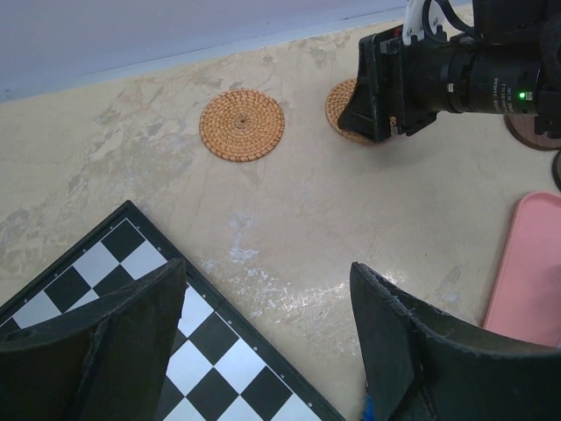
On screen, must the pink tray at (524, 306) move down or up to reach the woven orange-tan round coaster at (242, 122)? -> up
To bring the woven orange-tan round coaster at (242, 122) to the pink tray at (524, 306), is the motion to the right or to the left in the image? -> right
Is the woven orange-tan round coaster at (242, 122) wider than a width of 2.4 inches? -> Yes.
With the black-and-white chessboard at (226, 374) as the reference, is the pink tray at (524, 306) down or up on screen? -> up
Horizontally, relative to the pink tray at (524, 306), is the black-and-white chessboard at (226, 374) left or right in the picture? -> left
